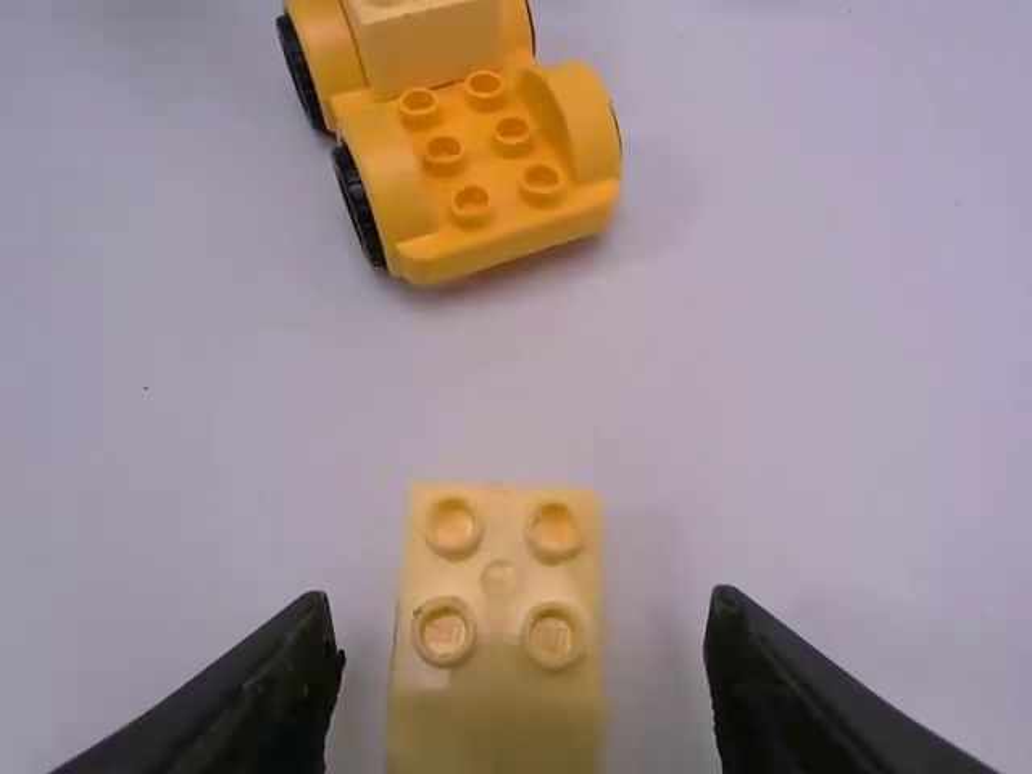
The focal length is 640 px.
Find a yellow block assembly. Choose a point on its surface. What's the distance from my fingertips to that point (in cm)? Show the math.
Where the fingertips would meet: pixel (522, 626), depth ~ 9.5 cm
Yellow block assembly: pixel (478, 162), depth ~ 13.7 cm
Forward = object depth - fingertip depth = 13.7 - 9.5 = 4.2 cm
Right of the fingertips ~ -0.9 cm
Down from the fingertips ~ -8.5 cm
Straight-line distance = sqrt(forward**2 + right**2 + down**2) = sqrt(4.2**2 + (-0.9)**2 + (-8.5)**2) = 9.5 cm
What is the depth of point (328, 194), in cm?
16.0
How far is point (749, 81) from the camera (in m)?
0.187
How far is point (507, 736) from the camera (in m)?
0.088
